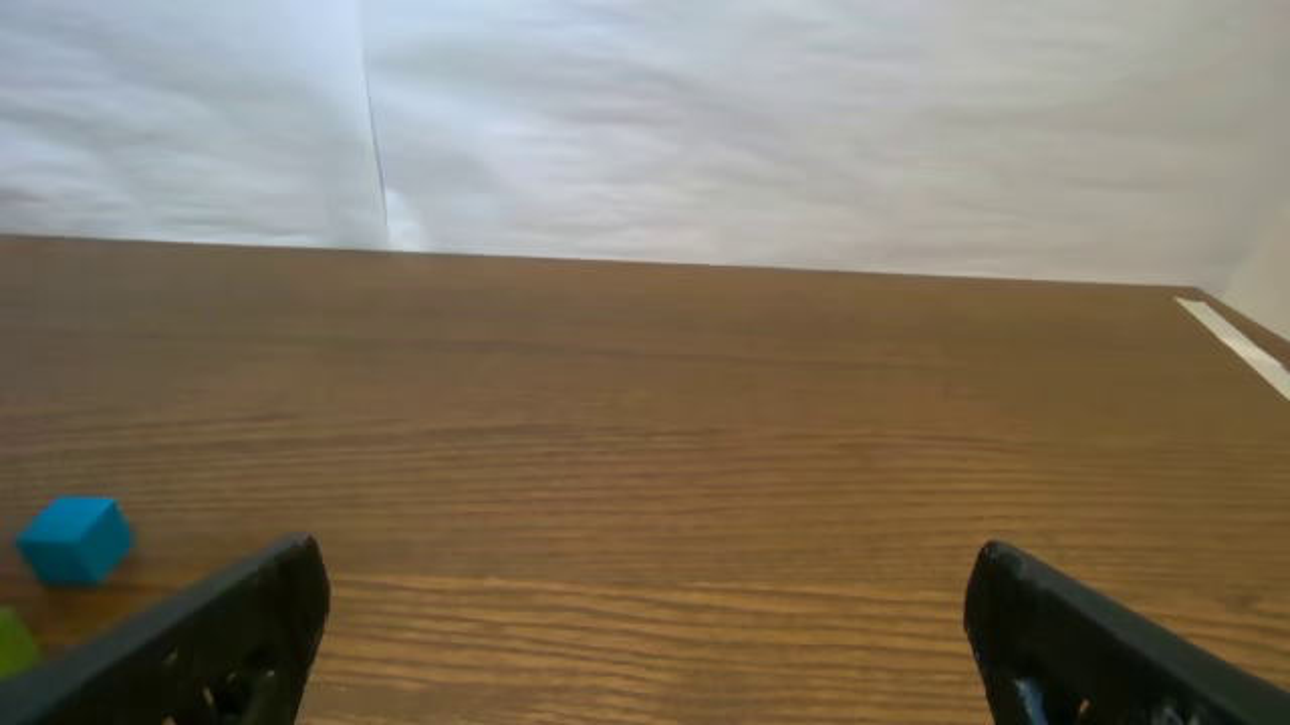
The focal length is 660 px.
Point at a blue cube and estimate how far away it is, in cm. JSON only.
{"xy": [73, 544], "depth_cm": 28.8}
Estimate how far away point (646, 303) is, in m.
0.568
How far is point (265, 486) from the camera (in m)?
0.357
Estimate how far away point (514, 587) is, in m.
0.309
